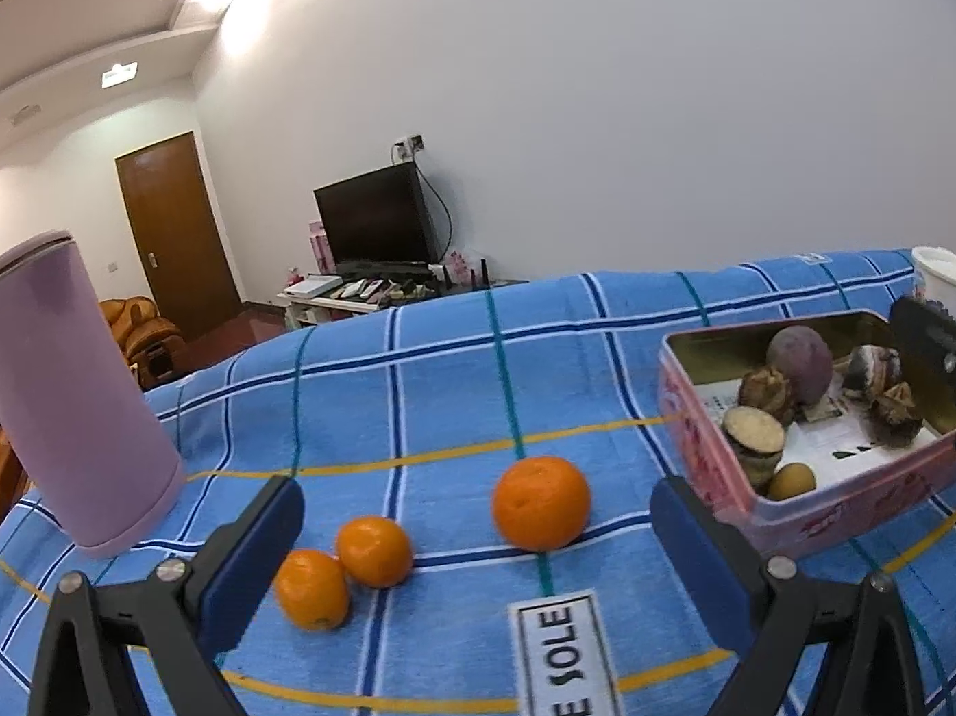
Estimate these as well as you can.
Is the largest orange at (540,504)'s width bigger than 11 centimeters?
No

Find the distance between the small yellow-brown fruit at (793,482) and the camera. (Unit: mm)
148 millimeters

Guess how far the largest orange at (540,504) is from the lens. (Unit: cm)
17.4 centimeters

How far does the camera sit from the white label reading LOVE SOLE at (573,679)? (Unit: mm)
121 millimeters

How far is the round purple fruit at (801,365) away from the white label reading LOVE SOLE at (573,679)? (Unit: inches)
8.5 inches

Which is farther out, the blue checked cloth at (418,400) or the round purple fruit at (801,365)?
The blue checked cloth

